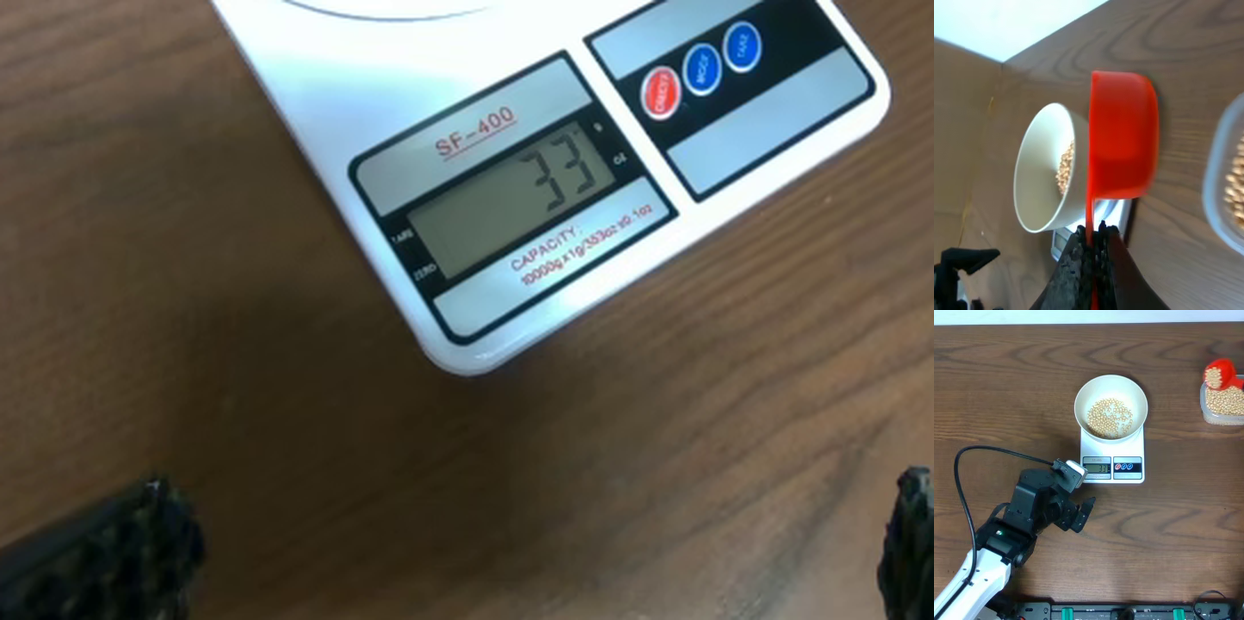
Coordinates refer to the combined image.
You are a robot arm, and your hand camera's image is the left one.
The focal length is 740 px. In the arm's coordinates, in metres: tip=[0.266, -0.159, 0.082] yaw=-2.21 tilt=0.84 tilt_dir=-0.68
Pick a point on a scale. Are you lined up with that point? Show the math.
Scale: pixel (814, 87)
Spot straight below the gripper: (523, 549)
Error right in the picture ≈ 0.077 m
Error up in the picture ≈ 0.121 m
Picture right, in the arm's axes = (cos(yaw), sin(yaw)) = (cos(-2.21), sin(-2.21)) = (-0.597, -0.803)
Picture up, in the arm's axes = (-sin(yaw), cos(yaw)) = (0.803, -0.597)
Move = error right × picture right + error up × picture up = 0.077 × (-0.597, -0.803) + 0.121 × (0.803, -0.597) = (0.051, -0.134) m
Goal = tip + move = (0.266, -0.159) + (0.051, -0.134) = (0.317, -0.293) m
Distance to move = √(0.051² + (-0.134)²) = 0.143 m
Lined up (within 0.02 m)? 0.143 ≥ 0.02, so no
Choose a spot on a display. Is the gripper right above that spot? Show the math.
Display: pixel (522, 201)
Spot straight below the gripper: (523, 549)
Error right in the picture ≈ -0.003 m
Error up in the picture ≈ 0.083 m
Picture right, in the arm's axes = (cos(yaw), sin(yaw)) = (cos(-2.21), sin(-2.21)) = (-0.597, -0.803)
Picture up, in the arm's axes = (-sin(yaw), cos(yaw)) = (0.803, -0.597)
Move = error right × picture right + error up × picture up = -0.003 × (-0.597, -0.803) + 0.083 × (0.803, -0.597) = (0.068, -0.047) m
Goal = tip + move = (0.266, -0.159) + (0.068, -0.047) = (0.334, -0.206) m
Distance to move = √(0.068² + (-0.047)²) = 0.083 m
Lined up (within 0.02 m)? 0.083 ≥ 0.02, so no
